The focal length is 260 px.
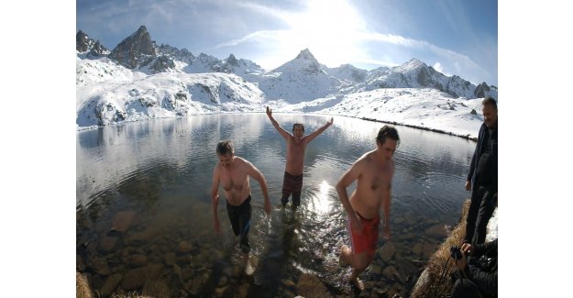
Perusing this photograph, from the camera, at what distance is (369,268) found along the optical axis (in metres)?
6.02

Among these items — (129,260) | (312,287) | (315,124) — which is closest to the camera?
(312,287)

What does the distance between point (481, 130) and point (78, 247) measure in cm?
1044

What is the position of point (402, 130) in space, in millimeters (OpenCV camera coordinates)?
(19652, -3119, 44094)

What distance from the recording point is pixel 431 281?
486 cm

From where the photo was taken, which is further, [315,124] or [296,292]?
[315,124]

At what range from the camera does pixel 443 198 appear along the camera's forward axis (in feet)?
37.5

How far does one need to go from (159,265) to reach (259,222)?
2.95 meters

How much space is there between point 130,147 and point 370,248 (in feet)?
87.6

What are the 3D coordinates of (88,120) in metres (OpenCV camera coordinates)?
(-48.83, -7.01, 63.91)

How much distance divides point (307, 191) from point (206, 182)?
518 centimetres

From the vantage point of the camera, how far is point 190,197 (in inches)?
424

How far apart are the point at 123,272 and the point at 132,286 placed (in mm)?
643

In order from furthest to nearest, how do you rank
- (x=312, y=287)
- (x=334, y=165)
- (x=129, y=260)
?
1. (x=334, y=165)
2. (x=129, y=260)
3. (x=312, y=287)

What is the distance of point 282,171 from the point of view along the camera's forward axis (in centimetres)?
1488

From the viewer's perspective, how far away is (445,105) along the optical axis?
69.9m

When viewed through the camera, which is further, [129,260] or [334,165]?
[334,165]

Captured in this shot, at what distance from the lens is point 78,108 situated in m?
73.2

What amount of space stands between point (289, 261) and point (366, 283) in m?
1.78

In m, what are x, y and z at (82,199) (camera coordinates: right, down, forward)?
(-8.50, 2.11, 10.82)

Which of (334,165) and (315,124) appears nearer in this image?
(334,165)

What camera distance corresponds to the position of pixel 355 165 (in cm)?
441

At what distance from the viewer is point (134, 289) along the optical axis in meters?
5.54
